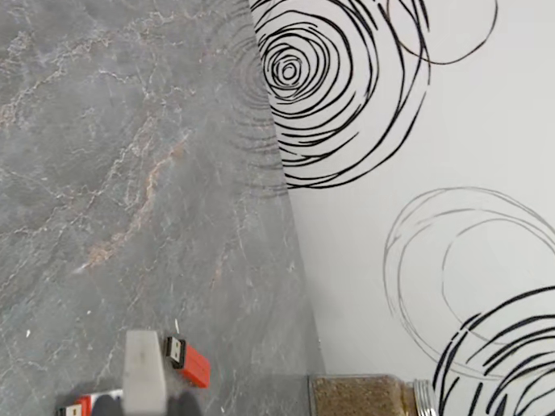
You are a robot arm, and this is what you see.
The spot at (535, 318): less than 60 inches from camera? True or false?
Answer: true
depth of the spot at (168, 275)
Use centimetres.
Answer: Depth: 37.2 centimetres.
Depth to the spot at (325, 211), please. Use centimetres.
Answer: That's 74.5 centimetres.
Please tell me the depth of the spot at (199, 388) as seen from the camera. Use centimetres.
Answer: Roughly 39.1 centimetres from the viewpoint.
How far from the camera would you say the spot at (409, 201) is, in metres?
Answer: 0.720 metres from the camera.
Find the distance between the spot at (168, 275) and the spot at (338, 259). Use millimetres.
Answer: About 403 millimetres.
